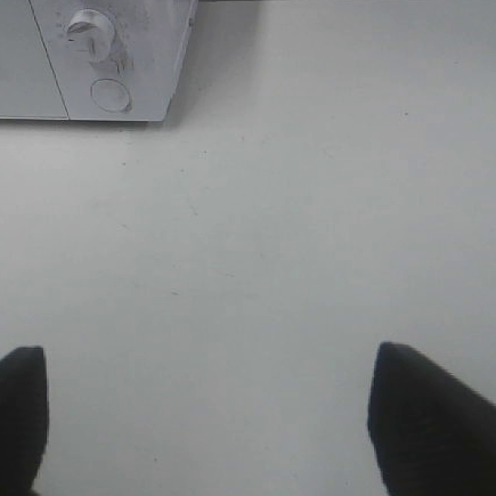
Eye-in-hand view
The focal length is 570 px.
1. Is the gripper located left or right of the round button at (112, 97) in the camera view?
right
2. If the robot's other arm moved the round knob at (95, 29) into line with this gripper, toward which side of the image would it move it?
right
